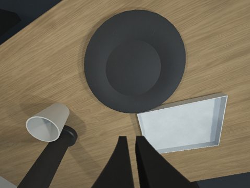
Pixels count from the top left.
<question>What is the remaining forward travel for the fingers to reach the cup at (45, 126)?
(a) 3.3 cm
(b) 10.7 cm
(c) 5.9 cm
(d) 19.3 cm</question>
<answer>d</answer>
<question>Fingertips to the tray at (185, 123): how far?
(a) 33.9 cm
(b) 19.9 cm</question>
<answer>a</answer>
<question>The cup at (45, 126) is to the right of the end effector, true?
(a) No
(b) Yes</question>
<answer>a</answer>
